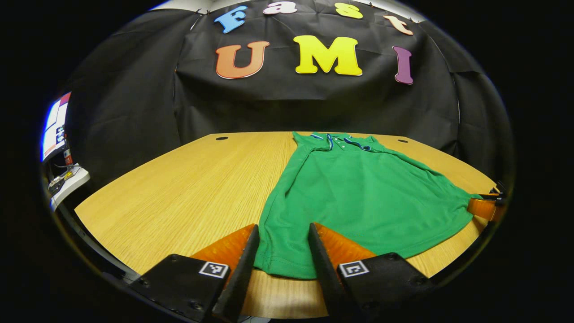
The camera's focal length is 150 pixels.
Query: Tell me how far into the scene point (226, 248) sits, measured from the camera. Answer in mm. Just the number.
Result: 82
Query: Check whether the distance from the camera to the green shirt at (358, 197) is below 70 millimetres.
Result: Nope
Query: Length of the straight line joining point (226, 248) and the green shirt at (358, 197) (mm)? Just the number.
Result: 172
Query: Need to know how much deeper point (277, 111) is than the wooden table at (180, 188). Answer in mm. Just the number.
Result: 426
Query: Is point (289, 219) more distant from the camera than 63 millimetres?
Result: Yep
Query: Relative to point (289, 257), how far back does point (288, 86) sit (mm)? Just the number.
Result: 459
